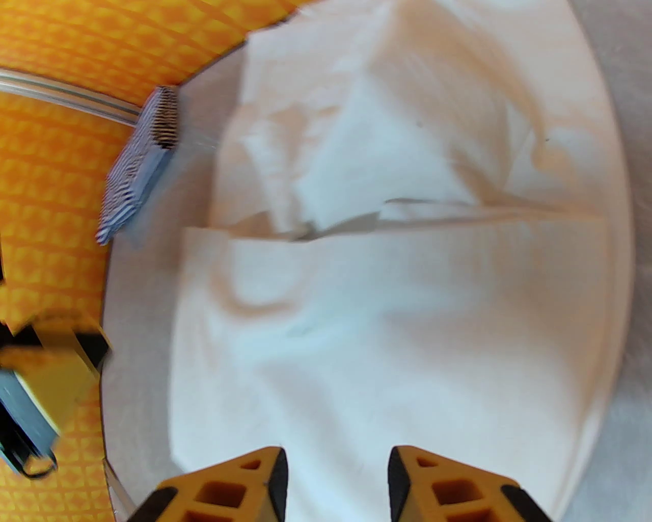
Q: In the hand cam, gripper up or down to aim squarely at the striped cloth near (x=145, y=155)?
A: up
Q: Should the jaws be shifted right to match up with the striped cloth near (x=145, y=155)? Write 1 for yes and 0 for no.
A: 0
Q: Measured only along the gripper's pointing direction, how far away from the fingertips is the striped cloth near (x=145, y=155)? (in millimetres) Just the number.
A: 365
